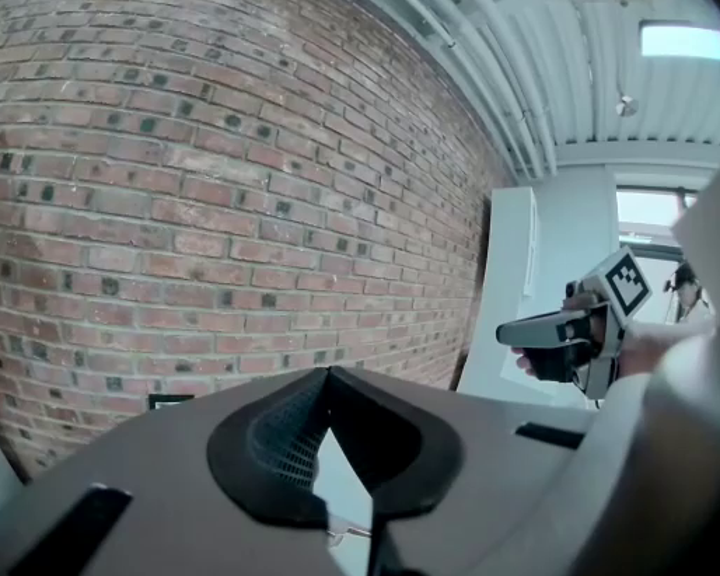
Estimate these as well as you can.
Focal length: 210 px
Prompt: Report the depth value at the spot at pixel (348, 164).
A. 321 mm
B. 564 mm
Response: B. 564 mm

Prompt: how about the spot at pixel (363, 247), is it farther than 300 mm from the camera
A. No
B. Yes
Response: B. Yes

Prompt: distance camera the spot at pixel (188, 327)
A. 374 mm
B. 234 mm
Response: A. 374 mm

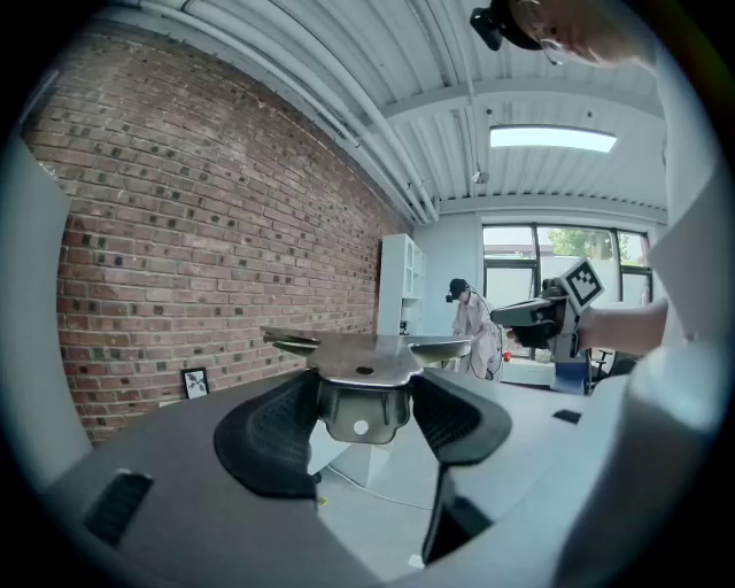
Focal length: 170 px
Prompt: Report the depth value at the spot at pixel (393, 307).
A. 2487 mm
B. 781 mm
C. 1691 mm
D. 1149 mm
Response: C. 1691 mm

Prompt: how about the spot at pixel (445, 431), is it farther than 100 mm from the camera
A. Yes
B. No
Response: B. No

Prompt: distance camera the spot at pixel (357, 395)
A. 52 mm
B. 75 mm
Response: B. 75 mm

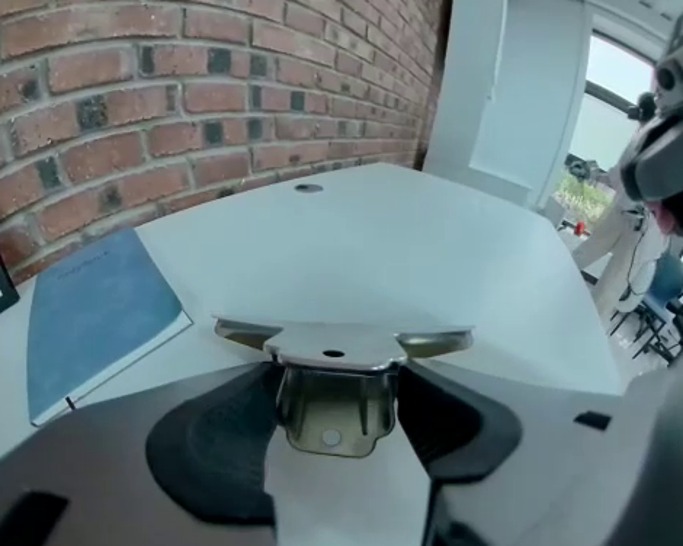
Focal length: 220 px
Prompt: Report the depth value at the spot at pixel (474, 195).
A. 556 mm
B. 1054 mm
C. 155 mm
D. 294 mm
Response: A. 556 mm

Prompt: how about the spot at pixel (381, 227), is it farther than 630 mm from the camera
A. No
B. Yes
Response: A. No

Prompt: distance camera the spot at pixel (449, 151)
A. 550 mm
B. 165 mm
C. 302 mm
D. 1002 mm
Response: D. 1002 mm

